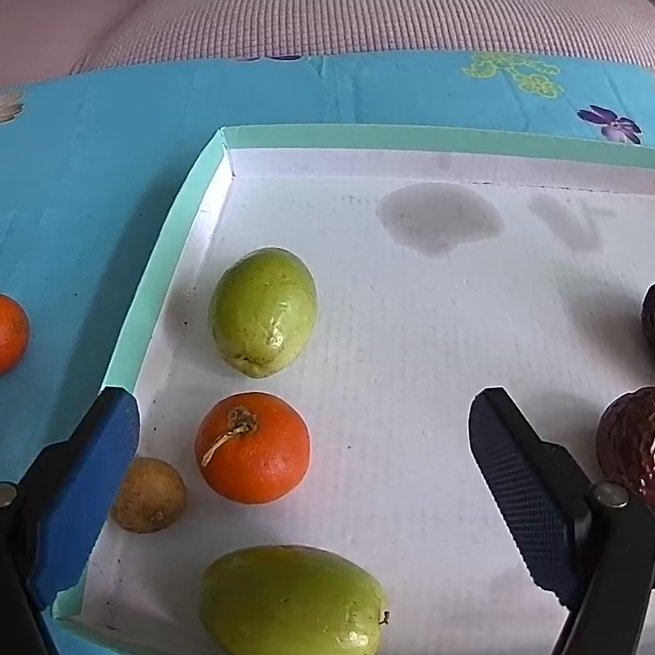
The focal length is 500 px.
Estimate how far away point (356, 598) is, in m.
0.103
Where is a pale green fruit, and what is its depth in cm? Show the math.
Location: (264, 299)
Edges: (221, 354), (306, 268)
Size in pixels = sqrt((306 - 221)**2 + (354 - 268)**2) = 121 px
True size ~ 4.2 cm
Depth = focal length * true size / size in pixels = 500 * 4.2 / 121 = 17.4 cm
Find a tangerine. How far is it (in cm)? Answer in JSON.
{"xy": [251, 445], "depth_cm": 13.5}
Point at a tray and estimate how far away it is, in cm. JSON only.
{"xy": [466, 258], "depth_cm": 21.3}
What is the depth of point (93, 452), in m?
0.086
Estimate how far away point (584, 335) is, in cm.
18.0
